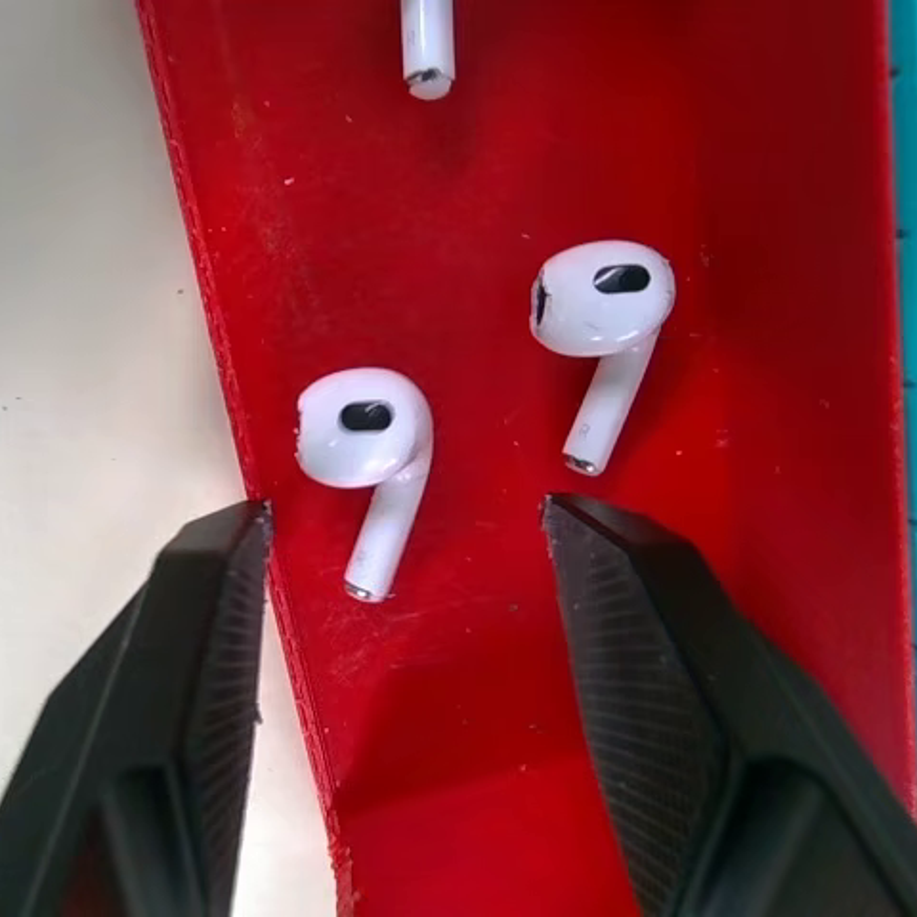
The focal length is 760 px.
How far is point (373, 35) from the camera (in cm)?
11.0
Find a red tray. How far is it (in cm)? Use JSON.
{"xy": [373, 228], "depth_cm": 11.6}
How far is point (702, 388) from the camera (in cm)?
12.5
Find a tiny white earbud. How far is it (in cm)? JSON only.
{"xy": [428, 46], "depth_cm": 9.8}
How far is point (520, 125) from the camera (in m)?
0.116
